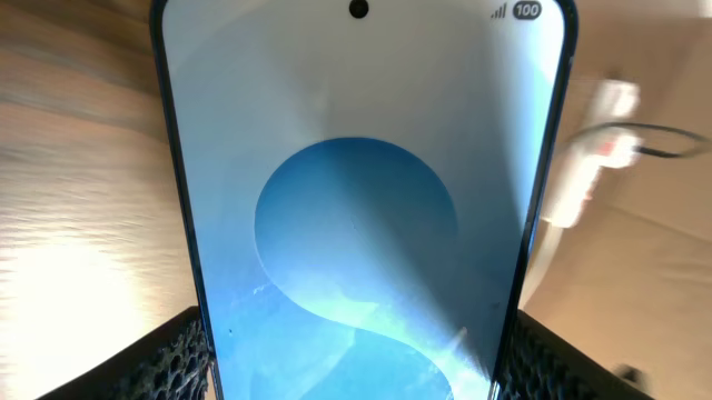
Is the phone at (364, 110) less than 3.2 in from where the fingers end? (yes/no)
yes
